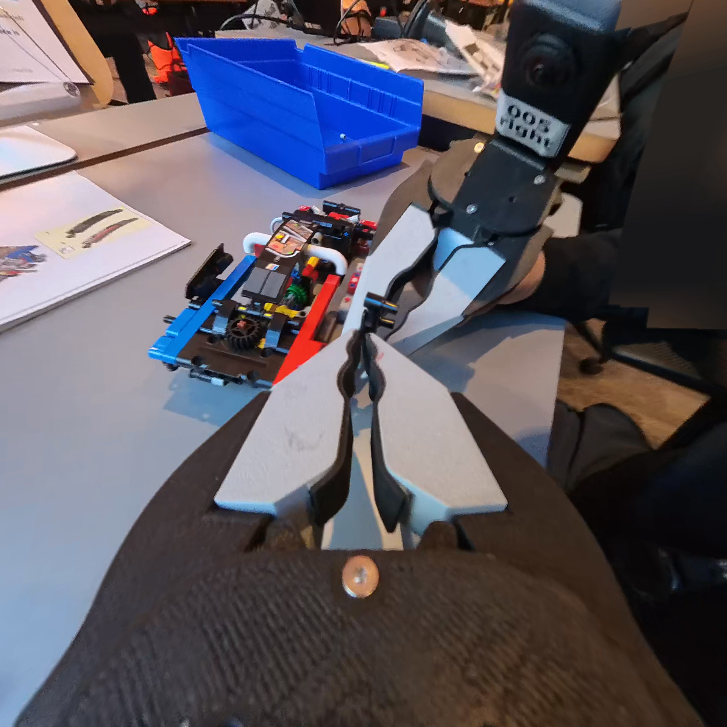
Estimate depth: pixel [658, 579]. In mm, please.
171 millimeters

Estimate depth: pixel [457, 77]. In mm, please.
590 millimeters

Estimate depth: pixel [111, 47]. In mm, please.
1520 millimeters

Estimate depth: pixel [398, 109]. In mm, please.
471 millimeters

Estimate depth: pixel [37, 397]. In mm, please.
192 millimeters

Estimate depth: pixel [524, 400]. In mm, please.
234 millimeters

